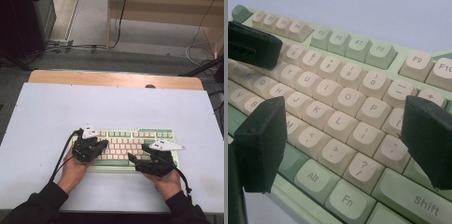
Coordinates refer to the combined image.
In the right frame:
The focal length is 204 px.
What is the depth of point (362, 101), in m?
0.14
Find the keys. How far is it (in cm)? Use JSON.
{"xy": [357, 132], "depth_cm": 12.4}
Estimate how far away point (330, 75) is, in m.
0.15
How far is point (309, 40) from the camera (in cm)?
18.9
